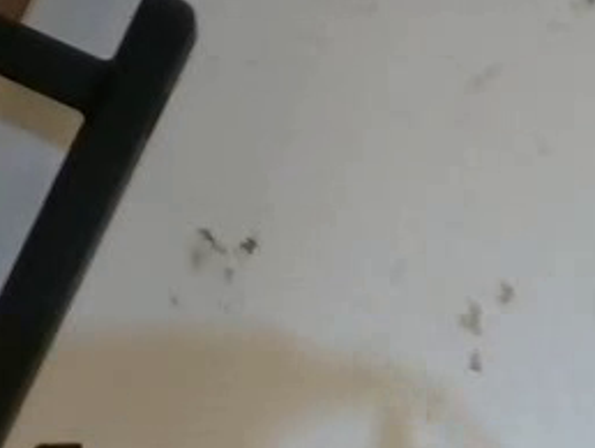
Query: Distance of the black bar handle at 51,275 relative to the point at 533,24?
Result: ~16.0 cm.
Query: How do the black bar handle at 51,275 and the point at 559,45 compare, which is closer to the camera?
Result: The black bar handle at 51,275.
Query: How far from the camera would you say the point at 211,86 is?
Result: ~39.8 cm.
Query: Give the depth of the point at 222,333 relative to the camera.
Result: ~38.7 cm.
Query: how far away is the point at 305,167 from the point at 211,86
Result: ~3.6 cm.
